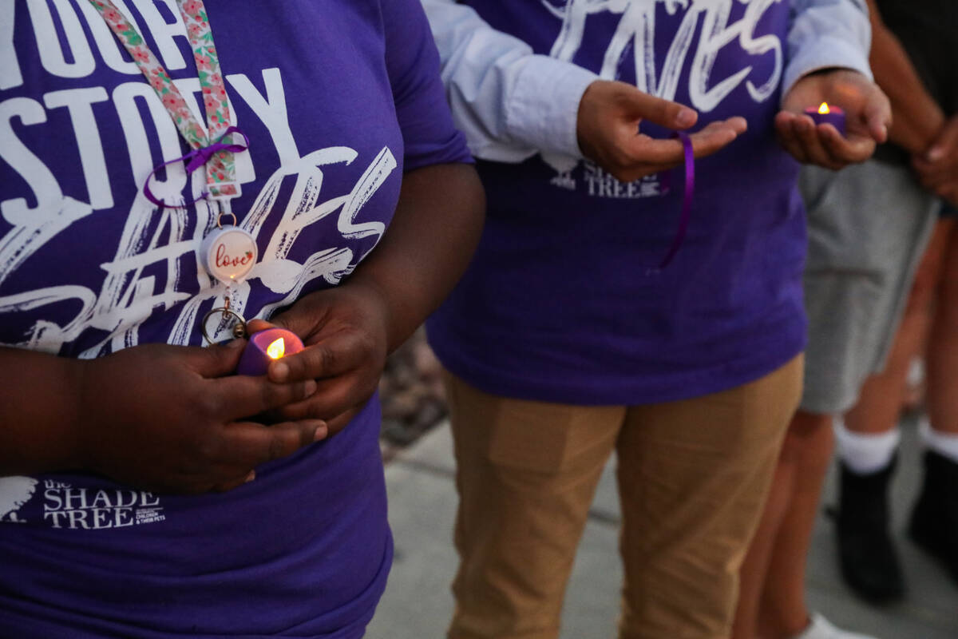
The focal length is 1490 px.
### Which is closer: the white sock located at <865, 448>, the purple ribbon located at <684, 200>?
the purple ribbon

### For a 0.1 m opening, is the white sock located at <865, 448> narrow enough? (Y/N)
Y

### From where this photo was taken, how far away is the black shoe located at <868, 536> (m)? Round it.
~2.1 m

